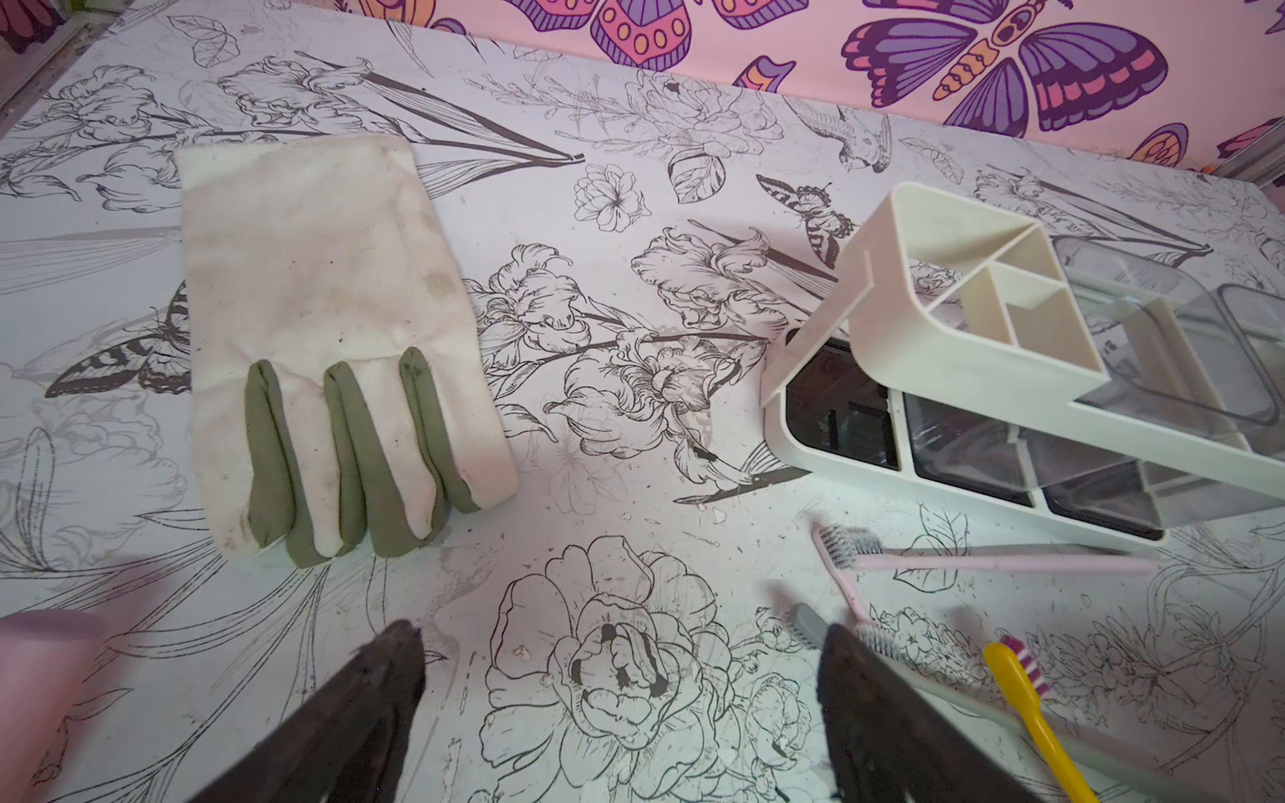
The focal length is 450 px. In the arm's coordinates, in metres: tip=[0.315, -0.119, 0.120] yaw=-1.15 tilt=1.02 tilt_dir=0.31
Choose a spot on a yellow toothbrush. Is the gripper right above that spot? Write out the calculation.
Yellow toothbrush: at (1014, 667)
Where the gripper would land: (573, 665)
Gap right in the image ≈ 0.196 m
Gap up in the image ≈ 0.000 m
Image right, in the arm's axes = (cos(yaw), sin(yaw)) = (cos(-1.15), sin(-1.15)) = (0.408, -0.913)
Image up, in the arm's axes = (-sin(yaw), cos(yaw)) = (0.913, 0.408)
Move = gap right × image right + gap up × image up = 0.196 × (0.408, -0.913) + 0.000 × (0.913, 0.408) = (0.080, -0.179) m
Target = tip + move = (0.315, -0.119) + (0.080, -0.179) = (0.395, -0.298) m
Length of the move = √(0.080² + (-0.179)²) = 0.196 m
Lined up (within 0.02 m)? 0.196 ≥ 0.02, so no
